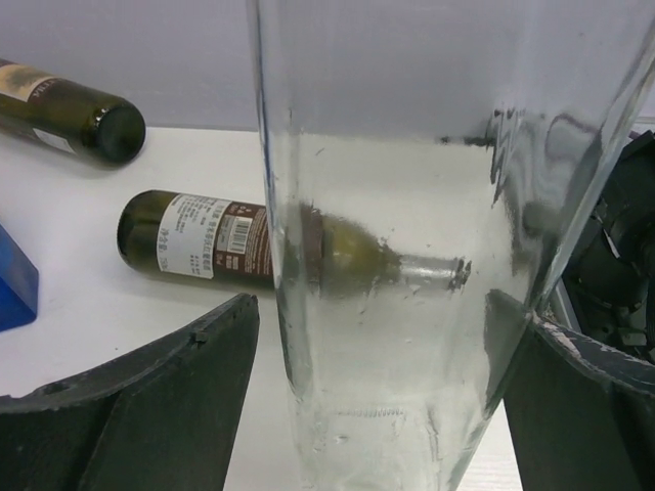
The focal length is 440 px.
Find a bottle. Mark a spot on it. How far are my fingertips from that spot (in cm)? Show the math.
Where the fingertips would meet: at (372, 302), depth ≈ 14.9 cm
Bottle: at (72, 117), depth ≈ 44.3 cm
Forward = object depth - fingertip depth = 44.3 - 14.9 = 29.4 cm
Right of the fingertips ≈ -30.8 cm
Down from the fingertips ≈ -15.0 cm
Straight-line distance = sqrt(forward^2 + right^2 + down^2) = sqrt(29.4^2 + (-30.8)^2 + (-15.0)^2) = 45.1 cm
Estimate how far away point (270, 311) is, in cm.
38.1
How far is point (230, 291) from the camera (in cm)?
37.9
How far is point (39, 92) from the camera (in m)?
0.45
